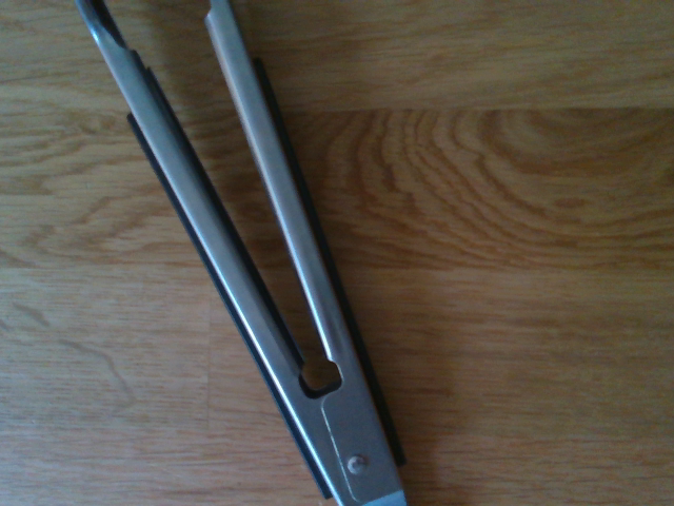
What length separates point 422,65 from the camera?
158mm

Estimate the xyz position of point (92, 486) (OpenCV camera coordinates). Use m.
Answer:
(-0.065, 0.063, 0.171)

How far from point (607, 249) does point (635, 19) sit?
0.183 ft

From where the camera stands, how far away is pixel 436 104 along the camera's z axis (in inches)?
6.25

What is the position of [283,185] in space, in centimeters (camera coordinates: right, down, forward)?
(-1.3, -1.5, 15.0)

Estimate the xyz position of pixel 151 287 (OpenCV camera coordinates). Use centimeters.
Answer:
(-4.9, 1.1, 16.8)

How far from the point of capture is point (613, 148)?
157mm

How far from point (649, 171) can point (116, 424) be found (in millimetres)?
150

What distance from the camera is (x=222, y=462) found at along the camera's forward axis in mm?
168

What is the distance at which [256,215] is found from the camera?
16.5 centimetres

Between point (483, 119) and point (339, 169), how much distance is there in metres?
0.038

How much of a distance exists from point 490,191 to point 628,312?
4.5 centimetres

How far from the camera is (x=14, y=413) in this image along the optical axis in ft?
0.563

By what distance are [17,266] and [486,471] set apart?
0.435ft

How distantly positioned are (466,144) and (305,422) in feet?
0.256

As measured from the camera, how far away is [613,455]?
0.527 feet

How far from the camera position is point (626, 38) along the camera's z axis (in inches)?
6.13

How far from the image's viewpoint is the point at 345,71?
160 millimetres
